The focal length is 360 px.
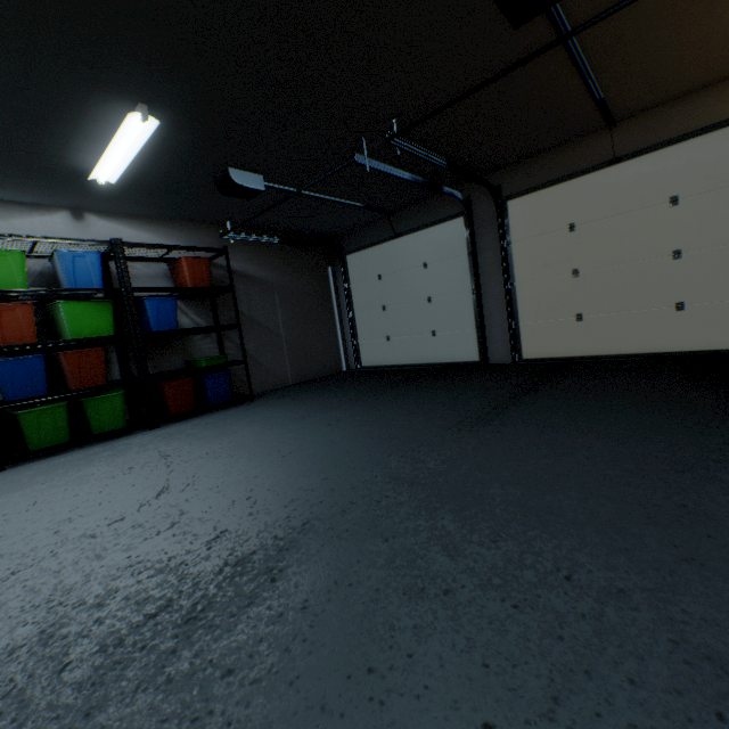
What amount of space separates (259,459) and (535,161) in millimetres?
4533

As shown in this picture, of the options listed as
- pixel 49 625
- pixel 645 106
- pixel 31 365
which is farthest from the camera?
pixel 645 106

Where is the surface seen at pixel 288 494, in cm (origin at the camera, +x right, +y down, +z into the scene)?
(-37, 64, 178)

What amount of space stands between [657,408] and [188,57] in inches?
139

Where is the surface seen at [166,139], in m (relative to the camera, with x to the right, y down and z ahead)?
(-1.59, -1.81, 2.94)

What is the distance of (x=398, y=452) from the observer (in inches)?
84.1

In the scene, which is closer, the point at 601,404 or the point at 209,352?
the point at 601,404

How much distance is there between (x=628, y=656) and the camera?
0.76 m

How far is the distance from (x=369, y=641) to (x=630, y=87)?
4.44m

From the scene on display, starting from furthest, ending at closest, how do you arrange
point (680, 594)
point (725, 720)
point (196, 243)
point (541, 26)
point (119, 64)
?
point (196, 243), point (541, 26), point (119, 64), point (680, 594), point (725, 720)

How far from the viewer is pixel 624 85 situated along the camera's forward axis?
3115 millimetres

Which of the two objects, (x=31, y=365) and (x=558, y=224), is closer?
(x=31, y=365)

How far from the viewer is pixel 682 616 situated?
32.7 inches

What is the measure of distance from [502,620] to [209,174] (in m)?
4.17

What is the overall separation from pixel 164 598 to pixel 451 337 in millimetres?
4835

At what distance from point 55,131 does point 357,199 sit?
3.19 meters

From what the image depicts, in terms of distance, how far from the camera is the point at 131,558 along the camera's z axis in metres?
1.41

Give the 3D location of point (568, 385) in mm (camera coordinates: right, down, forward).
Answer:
(1784, 184, 3180)

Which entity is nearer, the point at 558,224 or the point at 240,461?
the point at 240,461

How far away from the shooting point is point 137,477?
2363 mm

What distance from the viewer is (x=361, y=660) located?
0.84 meters

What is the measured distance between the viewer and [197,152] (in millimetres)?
3188

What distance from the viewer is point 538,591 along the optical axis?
0.96 metres
